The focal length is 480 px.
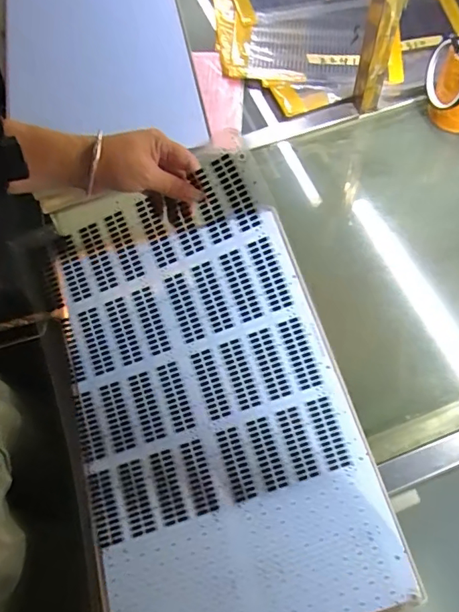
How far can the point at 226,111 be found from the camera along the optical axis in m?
0.730

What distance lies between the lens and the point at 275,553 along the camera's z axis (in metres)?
0.461

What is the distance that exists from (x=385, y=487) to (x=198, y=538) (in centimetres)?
19.9

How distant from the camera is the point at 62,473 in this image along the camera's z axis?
0.714m

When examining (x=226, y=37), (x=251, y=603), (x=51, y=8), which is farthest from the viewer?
(x=51, y=8)

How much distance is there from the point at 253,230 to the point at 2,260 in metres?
0.522

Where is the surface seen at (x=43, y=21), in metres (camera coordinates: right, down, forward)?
(-0.320, -0.487, 0.887)

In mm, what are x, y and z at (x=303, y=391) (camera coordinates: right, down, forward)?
(77, 90, 496)

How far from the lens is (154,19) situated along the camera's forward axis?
2.738ft

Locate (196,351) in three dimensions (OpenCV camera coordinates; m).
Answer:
(-0.035, 0.050, 0.523)

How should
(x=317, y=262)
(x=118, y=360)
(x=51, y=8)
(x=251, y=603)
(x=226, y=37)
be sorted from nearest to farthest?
1. (x=251, y=603)
2. (x=118, y=360)
3. (x=317, y=262)
4. (x=226, y=37)
5. (x=51, y=8)

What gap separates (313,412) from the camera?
494 millimetres

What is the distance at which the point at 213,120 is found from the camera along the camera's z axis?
2.440ft

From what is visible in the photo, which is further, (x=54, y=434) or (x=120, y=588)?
(x=54, y=434)

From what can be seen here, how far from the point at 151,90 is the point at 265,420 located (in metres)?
0.686

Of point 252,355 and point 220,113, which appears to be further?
point 220,113

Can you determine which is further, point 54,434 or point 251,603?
point 54,434

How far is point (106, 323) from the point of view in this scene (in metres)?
0.542

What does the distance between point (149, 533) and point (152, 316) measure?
0.225 meters

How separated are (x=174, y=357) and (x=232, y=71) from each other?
0.459 m

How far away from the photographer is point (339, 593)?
1.439ft

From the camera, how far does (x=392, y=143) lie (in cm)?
72.1

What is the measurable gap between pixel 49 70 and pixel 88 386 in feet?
2.206
